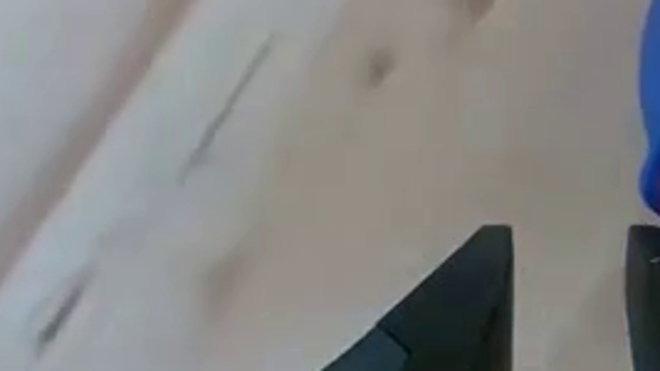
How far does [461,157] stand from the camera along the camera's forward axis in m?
0.142

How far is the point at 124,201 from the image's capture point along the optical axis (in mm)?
156

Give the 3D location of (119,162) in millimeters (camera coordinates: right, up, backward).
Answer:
(-37, 5, -156)

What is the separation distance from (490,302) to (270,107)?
0.078m

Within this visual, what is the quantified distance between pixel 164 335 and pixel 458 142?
6.4 centimetres

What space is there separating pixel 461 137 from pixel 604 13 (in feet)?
0.111

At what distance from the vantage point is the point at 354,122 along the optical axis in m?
0.146

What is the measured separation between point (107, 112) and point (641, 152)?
96 millimetres

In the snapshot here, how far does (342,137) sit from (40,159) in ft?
0.181

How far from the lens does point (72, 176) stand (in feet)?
0.519

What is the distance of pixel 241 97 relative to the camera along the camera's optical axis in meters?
0.150

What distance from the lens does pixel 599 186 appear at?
0.137 metres

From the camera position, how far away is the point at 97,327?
160 mm

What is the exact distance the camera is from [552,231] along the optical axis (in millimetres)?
140

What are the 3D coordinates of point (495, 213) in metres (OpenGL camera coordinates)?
(0.030, -0.005, -0.142)

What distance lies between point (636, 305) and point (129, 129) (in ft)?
0.320

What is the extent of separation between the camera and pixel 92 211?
15.8 cm

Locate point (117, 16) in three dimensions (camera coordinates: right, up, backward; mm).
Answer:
(-37, 31, -154)
